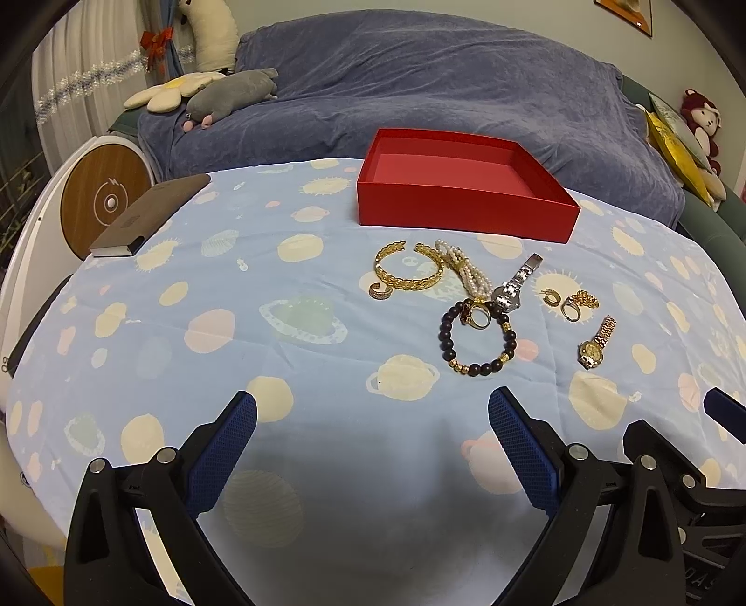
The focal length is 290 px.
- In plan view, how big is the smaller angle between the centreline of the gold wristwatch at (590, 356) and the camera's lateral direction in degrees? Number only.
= 29
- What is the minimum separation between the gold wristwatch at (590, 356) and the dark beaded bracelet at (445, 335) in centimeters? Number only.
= 5.9
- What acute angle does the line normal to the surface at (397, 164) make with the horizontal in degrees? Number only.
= 87
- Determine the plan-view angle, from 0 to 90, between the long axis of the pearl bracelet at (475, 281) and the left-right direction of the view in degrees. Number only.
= 70
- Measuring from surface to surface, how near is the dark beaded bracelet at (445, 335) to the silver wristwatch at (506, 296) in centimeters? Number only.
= 1.6
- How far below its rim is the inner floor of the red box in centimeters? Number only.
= 4.8
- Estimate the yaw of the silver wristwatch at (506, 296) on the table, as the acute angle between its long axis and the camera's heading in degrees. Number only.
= 53
